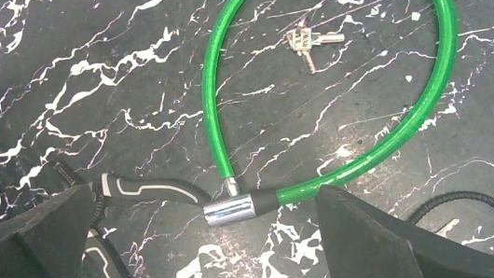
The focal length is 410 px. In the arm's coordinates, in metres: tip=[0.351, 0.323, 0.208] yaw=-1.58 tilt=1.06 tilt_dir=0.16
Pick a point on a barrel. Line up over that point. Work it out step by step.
Barrel: at (230, 209)
Where the gripper would land: (269, 199)
Error right in the image ≈ -0.029 m
Error up in the image ≈ -0.007 m
Image right, in the arm's axes = (cos(yaw), sin(yaw)) = (cos(-1.58), sin(-1.58)) = (-0.009, -1.000)
Image up, in the arm's axes = (-sin(yaw), cos(yaw)) = (1.000, -0.009)
Move = error right × image right + error up × image up = -0.029 × (-0.009, -1.000) + (-0.007) × (1.000, -0.009) = (-0.007, 0.029) m
Goal = tip + move = (0.351, 0.323) + (-0.007, 0.029) = (0.344, 0.352) m
Distance to move = √((-0.007)² + 0.029²) = 0.030 m
Lined up before the move (within 0.02 m)? 0.030 ≥ 0.02, so no
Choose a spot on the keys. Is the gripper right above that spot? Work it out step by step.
Keys: at (306, 39)
Where the gripper would land: (269, 199)
Error right in the image ≈ 0.033 m
Error up in the image ≈ 0.127 m
Image right, in the arm's axes = (cos(yaw), sin(yaw)) = (cos(-1.58), sin(-1.58)) = (-0.009, -1.000)
Image up, in the arm's axes = (-sin(yaw), cos(yaw)) = (1.000, -0.009)
Move = error right × image right + error up × image up = 0.033 × (-0.009, -1.000) + 0.127 × (1.000, -0.009) = (0.127, -0.034) m
Goal = tip + move = (0.351, 0.323) + (0.127, -0.034) = (0.478, 0.289) m
Distance to move = √(0.127² + (-0.034)²) = 0.131 m
Lined up (within 0.02 m)? 0.131 ≥ 0.02, so no
